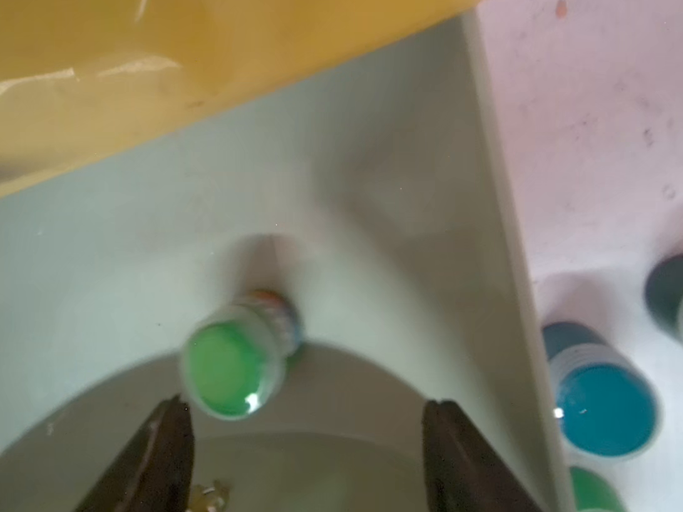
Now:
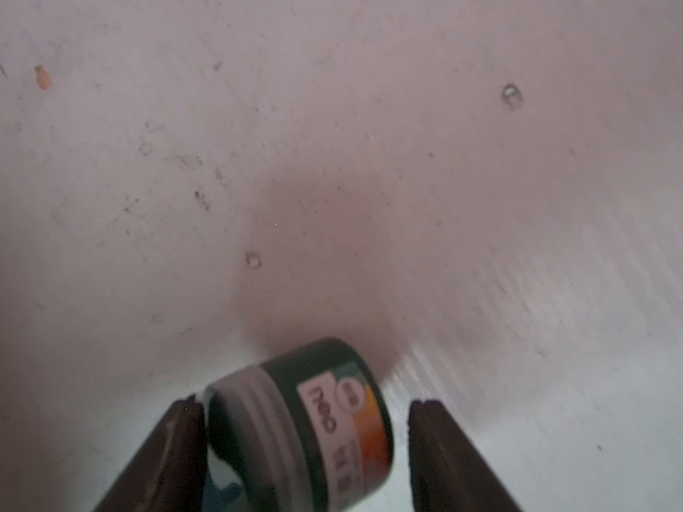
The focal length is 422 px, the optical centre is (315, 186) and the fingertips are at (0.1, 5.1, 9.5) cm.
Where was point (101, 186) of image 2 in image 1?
[571, 99]
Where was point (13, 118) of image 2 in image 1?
[522, 28]
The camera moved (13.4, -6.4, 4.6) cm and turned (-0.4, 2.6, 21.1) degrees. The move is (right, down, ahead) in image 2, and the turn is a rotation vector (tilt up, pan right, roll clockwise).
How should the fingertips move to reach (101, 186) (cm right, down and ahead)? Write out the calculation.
Same point in image 1: (571, 99)
Lens distortion: small
Corrected for the turn = (571, 99) rotated by (0.4, -2.6, -21.1) degrees = (499, 17)
Shift in x = 499 − 101 = 398 px
Pixels from centre = 499 − 315 = 184 px
Depth = (focal length × move right − pixels from centre × move ahead) / shift = (422 × 13.4 − 184 × 4.6) / 398 = (5654.8 − 846.4) / 398 = 4808.4 / 398 = 12.1 cm
Right of the camera = (x − centre x) × depth / focal length = (101 − 315) × 12.1 / 422 = -6.1 cm
Down from the camera = (y − centre y) × depth / focal length = (186 − 186) × 12.1 / 422 = 0.0 cm
Offset = (right, down, depth) − fingertips = (-6.1, 0.0, 12.1) − (0.1, 5.1, 9.5) = (-6.2, -5.1, 2.6) cm
Between the fingers? no
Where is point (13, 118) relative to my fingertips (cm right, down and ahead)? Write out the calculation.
Same point in image 1: (522, 28)
Lens distortion: small
Corrected for the turn = (522, 28) rotated by (0.4, -2.6, -21.1) degrees = (430, -32)
Shift in x = 430 − 13 = 417 px
Pixels from centre = 430 − 315 = 115 px
Depth = (focal length × move right − pixels from centre × move ahead) / shift = (422 × 13.4 − 115 × 4.6) / 417 = (5654.8 − 529) / 417 = 5125.8 / 417 = 12.3 cm
Right of the camera ≈ -8.8 cm
Down from the camera ≈ -1.8 cm
Offset = (right, down, depth) − fingertips = (-8.8, -1.8, 12.3) − (0.1, 5.1, 9.5) = (-8.9, -6.9, 2.8) cm
Between the fingers? no
